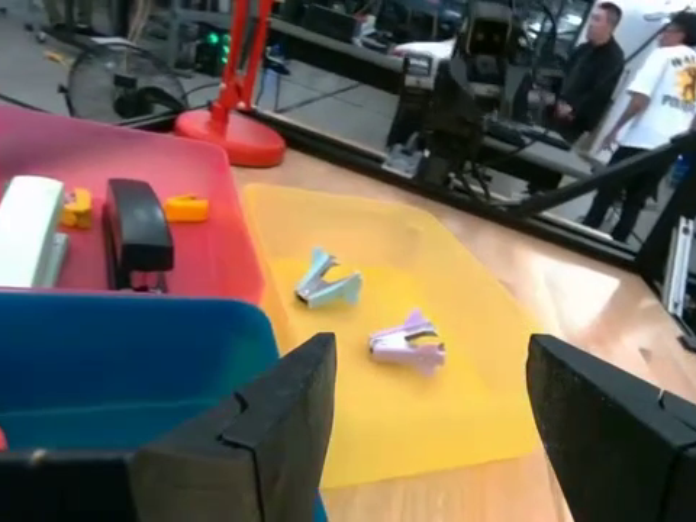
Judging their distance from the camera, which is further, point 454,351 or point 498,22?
point 498,22

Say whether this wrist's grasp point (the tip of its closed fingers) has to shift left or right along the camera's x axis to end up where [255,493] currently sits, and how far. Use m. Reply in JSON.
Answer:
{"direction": "left", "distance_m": 0.030}

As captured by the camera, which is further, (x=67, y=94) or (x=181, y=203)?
(x=67, y=94)

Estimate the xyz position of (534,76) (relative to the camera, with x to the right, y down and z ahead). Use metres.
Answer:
(0.213, -0.211, 0.520)

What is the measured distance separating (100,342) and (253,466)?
208 millimetres

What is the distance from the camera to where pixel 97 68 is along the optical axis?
7.868 ft

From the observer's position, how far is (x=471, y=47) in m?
0.523

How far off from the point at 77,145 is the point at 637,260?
0.742 m

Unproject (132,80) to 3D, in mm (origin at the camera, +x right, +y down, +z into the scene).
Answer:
(-1054, -889, 2397)

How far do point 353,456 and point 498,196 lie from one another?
2.039 ft

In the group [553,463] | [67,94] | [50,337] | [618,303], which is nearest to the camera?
[553,463]

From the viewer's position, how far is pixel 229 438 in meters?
0.062

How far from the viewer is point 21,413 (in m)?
0.241

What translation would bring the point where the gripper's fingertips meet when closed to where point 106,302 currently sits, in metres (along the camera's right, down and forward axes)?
(-0.132, -0.001, 0.121)

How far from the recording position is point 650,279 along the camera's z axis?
68.7cm

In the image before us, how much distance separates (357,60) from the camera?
1.019 metres

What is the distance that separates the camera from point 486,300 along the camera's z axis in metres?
0.368

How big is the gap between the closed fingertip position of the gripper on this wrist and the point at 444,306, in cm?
31.6

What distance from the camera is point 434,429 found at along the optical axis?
0.245 meters

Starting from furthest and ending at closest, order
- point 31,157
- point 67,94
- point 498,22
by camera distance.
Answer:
point 67,94, point 498,22, point 31,157

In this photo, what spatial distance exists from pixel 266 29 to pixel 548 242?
1.635ft

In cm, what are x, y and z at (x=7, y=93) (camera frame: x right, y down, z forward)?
(-200.2, -99.0, 293.0)

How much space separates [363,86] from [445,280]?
80.6 cm

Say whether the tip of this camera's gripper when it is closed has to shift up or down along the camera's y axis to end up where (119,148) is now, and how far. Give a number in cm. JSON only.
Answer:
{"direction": "up", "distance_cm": 12.0}

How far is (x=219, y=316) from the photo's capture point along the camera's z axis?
0.251 m

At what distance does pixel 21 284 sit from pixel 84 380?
6.8cm

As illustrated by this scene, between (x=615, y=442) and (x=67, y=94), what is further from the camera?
(x=67, y=94)
